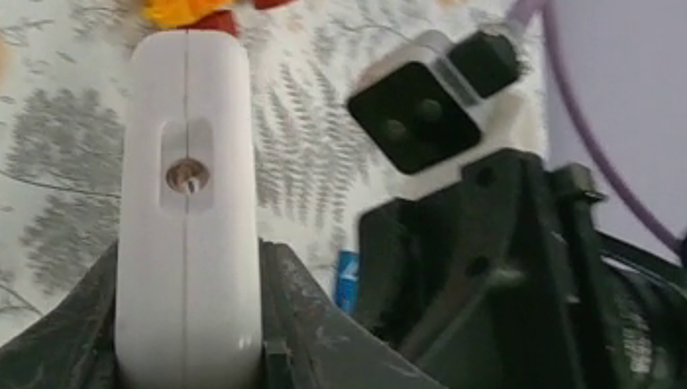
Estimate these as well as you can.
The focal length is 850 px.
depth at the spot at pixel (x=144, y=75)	0.107 m
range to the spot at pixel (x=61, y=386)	0.083 m
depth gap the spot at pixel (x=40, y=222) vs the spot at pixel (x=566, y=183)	0.048 m
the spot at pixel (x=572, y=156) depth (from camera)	0.893 m
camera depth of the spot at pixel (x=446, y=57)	0.304 m
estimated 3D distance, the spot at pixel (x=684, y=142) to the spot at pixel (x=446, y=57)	0.613 m
